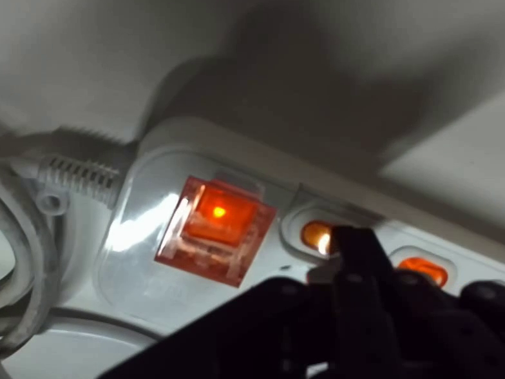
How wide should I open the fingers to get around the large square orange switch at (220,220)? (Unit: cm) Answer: 3.3 cm
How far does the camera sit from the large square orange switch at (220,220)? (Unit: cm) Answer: 16.4 cm
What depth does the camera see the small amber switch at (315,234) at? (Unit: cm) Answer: 17.1 cm
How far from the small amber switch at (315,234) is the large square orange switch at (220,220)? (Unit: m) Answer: 0.035 m
